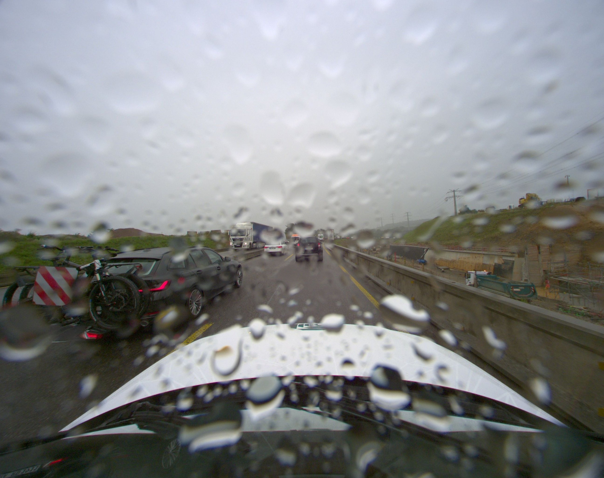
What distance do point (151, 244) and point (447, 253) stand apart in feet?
240

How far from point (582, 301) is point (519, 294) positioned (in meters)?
13.0

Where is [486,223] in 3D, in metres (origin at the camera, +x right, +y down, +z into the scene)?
(53.93, -4.35, 67.70)

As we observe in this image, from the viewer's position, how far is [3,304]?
8.57 feet

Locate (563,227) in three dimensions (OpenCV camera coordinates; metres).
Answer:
(49.67, -1.95, 43.64)

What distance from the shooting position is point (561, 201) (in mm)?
55846

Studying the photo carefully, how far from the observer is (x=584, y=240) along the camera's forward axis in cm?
4076

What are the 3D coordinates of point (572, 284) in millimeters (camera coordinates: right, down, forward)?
(33973, 5883, 28838)

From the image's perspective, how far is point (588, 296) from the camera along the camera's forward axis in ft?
96.2

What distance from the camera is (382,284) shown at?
20.9 feet

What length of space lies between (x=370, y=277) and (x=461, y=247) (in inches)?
2479

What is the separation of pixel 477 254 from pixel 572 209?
60.5ft

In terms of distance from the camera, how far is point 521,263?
41231 millimetres

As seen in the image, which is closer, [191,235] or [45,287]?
[45,287]

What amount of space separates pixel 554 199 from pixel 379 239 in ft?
261

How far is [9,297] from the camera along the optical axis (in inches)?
105

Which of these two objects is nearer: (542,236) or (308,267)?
(308,267)

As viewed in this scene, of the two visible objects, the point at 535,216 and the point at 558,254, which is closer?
the point at 558,254

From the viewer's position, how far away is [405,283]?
16.2 ft

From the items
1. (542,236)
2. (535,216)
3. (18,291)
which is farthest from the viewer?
(535,216)

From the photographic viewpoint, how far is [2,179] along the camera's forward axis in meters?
2.67

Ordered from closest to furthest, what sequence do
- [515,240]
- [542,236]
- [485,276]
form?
[485,276], [542,236], [515,240]

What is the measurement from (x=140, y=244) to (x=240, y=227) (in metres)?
11.9
